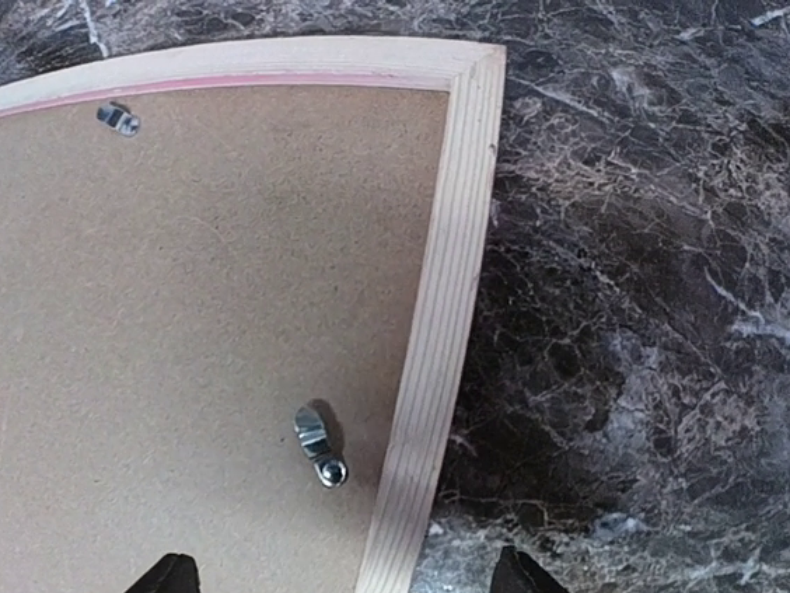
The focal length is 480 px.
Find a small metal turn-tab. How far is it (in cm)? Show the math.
Pixel: (310, 428)
Endpoints: (301, 409), (338, 486)
Apparent size = √((338 − 301)² + (486 − 409)²) = 85 px
Physical size ≈ 2.5 cm
Distance from the camera = focal length × physical size ÷ apparent size = 480 × 2.5 ÷ 85 = 14.1 cm
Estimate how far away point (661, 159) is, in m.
0.117
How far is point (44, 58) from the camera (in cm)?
18.9
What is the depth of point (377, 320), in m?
0.137
